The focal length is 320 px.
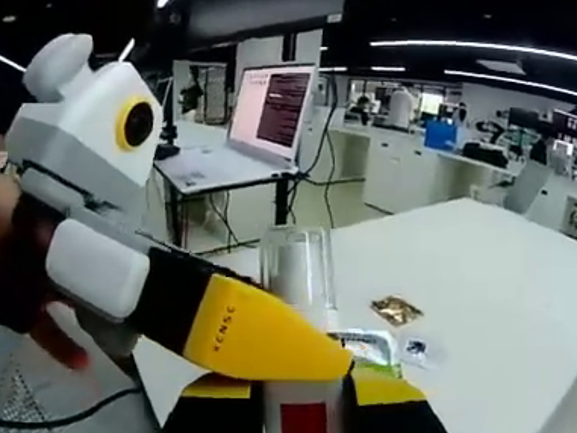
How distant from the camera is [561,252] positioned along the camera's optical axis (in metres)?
0.655

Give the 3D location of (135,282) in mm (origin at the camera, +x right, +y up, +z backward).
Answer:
(-44, -18, -83)

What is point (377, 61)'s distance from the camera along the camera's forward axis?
5.162 metres

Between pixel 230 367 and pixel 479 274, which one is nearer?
pixel 230 367

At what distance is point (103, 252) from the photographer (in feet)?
0.268

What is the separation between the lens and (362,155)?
3948 millimetres

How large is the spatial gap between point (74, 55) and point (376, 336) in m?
0.421

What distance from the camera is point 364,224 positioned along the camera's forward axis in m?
0.784

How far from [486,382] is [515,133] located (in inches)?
234.55

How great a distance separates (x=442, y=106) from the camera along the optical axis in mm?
5289

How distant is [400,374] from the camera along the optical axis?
12.57 inches

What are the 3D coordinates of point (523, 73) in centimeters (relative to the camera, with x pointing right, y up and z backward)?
(444.8, 284.0, -448.5)

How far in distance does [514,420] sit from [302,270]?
338 millimetres

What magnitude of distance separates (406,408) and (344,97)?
5.826 m

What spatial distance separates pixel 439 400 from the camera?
11.06 inches

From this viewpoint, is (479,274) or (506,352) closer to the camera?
(506,352)

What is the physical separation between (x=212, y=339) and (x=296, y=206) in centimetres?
304.2

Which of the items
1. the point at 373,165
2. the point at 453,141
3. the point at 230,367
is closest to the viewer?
the point at 230,367

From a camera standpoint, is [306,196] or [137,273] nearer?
[137,273]

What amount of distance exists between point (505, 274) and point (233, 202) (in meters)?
1.787

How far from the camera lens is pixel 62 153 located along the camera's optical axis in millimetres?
103

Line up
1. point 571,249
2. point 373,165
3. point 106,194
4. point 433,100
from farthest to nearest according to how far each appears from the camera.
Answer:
point 433,100, point 373,165, point 571,249, point 106,194

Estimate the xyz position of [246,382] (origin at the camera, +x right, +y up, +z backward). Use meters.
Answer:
(-0.014, -0.053, -0.092)
